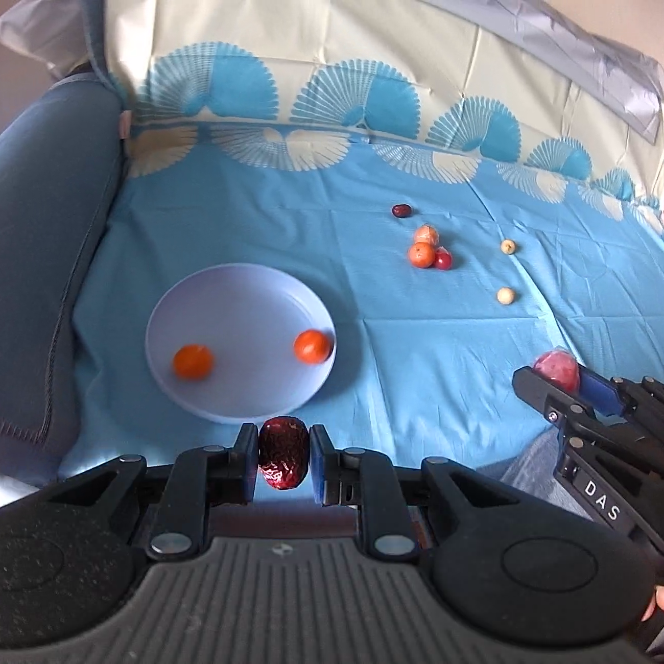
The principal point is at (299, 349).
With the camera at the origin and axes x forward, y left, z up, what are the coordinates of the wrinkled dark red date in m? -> 0.133, 0.000, -0.040
